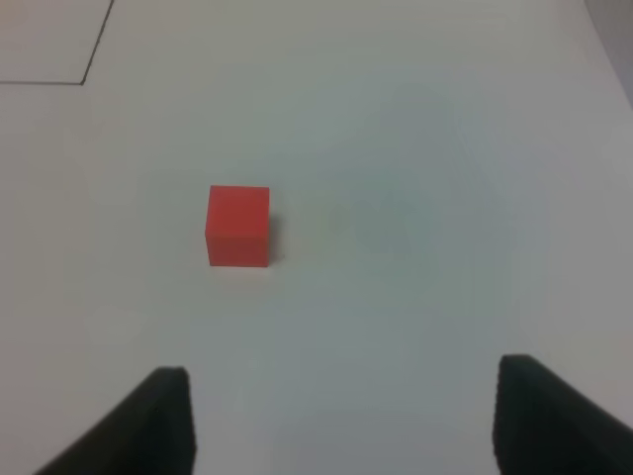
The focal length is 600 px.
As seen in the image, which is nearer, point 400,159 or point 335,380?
point 335,380

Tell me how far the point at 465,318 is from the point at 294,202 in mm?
150

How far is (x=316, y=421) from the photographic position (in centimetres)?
35.1

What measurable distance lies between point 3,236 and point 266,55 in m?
0.277

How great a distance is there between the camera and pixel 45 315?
1.247 feet

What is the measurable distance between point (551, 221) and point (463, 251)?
79 millimetres

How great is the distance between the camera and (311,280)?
1.346ft

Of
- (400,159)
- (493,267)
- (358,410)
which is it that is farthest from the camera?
(400,159)

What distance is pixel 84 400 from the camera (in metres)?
0.347

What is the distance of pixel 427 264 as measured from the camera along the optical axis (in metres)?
0.425

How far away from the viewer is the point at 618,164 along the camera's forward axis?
1.645 feet

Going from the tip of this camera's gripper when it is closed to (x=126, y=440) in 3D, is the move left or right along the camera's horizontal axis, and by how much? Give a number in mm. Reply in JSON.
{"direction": "left", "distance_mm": 35}

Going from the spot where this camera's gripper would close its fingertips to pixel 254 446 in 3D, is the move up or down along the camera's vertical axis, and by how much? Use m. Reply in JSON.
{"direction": "down", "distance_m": 0.087}

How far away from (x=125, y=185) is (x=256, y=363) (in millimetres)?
177

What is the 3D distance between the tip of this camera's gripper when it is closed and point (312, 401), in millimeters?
247

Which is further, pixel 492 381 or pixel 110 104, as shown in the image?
pixel 110 104

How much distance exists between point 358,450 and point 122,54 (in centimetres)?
40.2

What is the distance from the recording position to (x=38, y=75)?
1.707ft

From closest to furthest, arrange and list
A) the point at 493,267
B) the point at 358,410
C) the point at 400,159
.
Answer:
the point at 358,410, the point at 493,267, the point at 400,159

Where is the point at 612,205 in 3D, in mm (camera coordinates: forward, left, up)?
(473, -228, 26)

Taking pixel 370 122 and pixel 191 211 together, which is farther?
pixel 370 122

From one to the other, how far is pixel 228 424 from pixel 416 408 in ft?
0.363

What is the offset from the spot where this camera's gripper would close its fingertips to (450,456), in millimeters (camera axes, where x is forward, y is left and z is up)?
(224, -72, -94)

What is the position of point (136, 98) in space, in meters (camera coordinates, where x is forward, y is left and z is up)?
(0.511, 0.153, 0.118)

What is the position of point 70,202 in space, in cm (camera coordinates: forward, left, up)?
(43.7, 17.8, 2.6)

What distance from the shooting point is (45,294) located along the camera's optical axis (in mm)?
389

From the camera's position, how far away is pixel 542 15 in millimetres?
636
